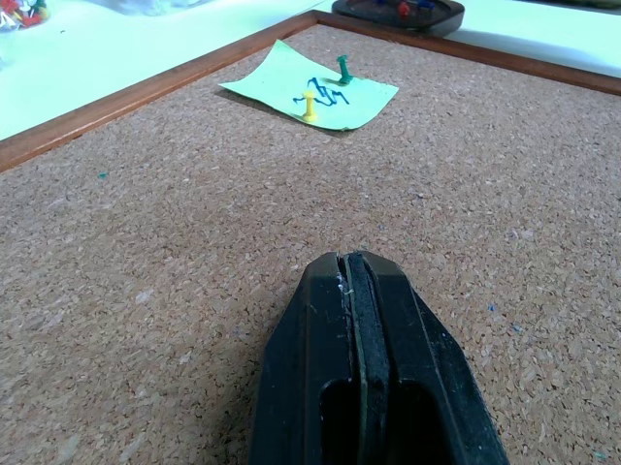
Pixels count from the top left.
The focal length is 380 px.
**Question:** whether the green note located at (292, 81) is farther from the viewer than point (96, 140)
Yes or no?
**Answer:** Yes.

**Question:** Which is closer: point (89, 289), point (395, 296)?
**Answer:** Point (395, 296).

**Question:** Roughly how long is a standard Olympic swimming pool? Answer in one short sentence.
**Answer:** An Olympic swimming pool is 50 metres long.

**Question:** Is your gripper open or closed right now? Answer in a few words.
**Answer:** It is closed.

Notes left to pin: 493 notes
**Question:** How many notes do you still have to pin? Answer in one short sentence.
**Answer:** I still have 493 notes to pin.

**Question:** Please determine how far apart the green note located at (292, 81) and point (540, 340) are.
**Answer:** Roughly 162 mm.

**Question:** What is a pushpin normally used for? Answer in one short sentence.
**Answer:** A pushpin is used to fasten paper or other light items to a board or wall.

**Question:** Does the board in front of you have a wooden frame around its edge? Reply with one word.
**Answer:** Yes

**Question:** For this image, determine the depth of point (540, 340).
**Answer:** Roughly 98 mm.

